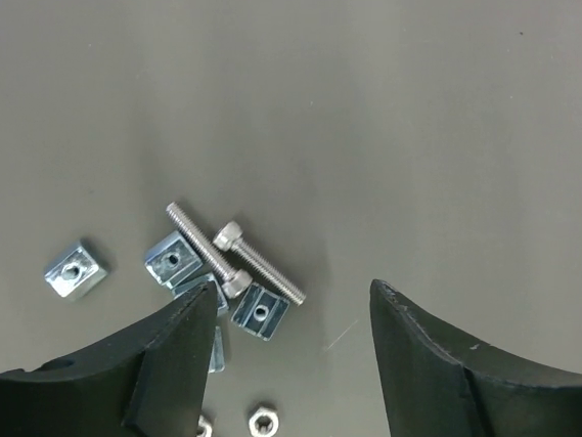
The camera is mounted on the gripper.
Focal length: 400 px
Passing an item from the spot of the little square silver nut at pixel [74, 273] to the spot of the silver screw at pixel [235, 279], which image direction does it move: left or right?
Right.

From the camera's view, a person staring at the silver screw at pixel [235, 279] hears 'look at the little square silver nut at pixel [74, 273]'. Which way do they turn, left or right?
Left.

